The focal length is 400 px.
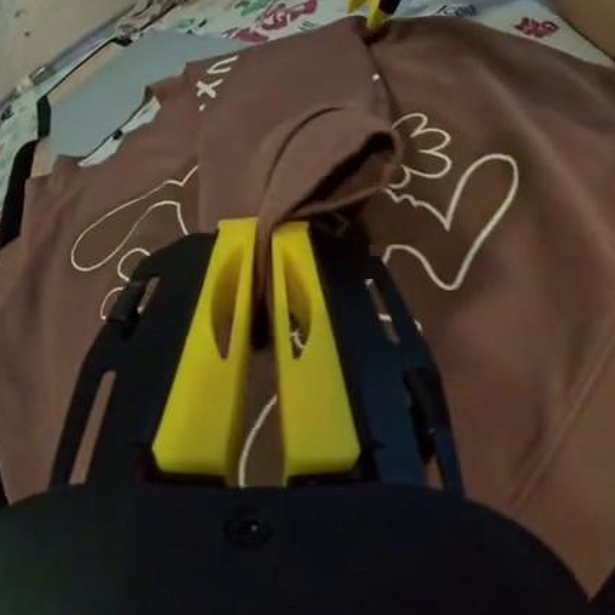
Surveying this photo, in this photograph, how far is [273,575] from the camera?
0.049 metres

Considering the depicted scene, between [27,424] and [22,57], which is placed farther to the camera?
[22,57]

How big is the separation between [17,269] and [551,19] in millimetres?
702

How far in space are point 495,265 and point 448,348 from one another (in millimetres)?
60

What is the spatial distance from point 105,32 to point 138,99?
1.265 metres

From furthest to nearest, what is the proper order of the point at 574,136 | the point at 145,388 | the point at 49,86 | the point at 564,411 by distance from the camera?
1. the point at 49,86
2. the point at 574,136
3. the point at 564,411
4. the point at 145,388

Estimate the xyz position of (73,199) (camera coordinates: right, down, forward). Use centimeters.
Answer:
(-32.0, -13.7, 47.8)

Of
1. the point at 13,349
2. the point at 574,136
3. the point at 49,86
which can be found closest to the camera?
the point at 574,136

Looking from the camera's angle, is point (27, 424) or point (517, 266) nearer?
point (517, 266)

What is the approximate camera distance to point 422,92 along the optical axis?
33.7cm

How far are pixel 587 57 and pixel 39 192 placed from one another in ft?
2.358

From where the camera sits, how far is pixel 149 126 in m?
0.519

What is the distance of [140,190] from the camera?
42.4cm

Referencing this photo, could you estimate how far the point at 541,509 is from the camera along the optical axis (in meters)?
0.172

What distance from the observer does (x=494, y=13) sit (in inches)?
14.93

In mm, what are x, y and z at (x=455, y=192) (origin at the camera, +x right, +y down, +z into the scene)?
(108, -78, 272)

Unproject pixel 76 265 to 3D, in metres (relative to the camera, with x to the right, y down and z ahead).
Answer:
(-0.254, -0.038, 0.398)

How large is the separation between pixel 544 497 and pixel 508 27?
454mm

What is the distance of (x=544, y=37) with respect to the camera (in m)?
0.326

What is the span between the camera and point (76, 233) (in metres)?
0.428

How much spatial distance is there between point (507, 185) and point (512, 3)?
33.3 centimetres

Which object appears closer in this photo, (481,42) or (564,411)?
(564,411)

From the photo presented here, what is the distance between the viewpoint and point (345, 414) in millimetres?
76
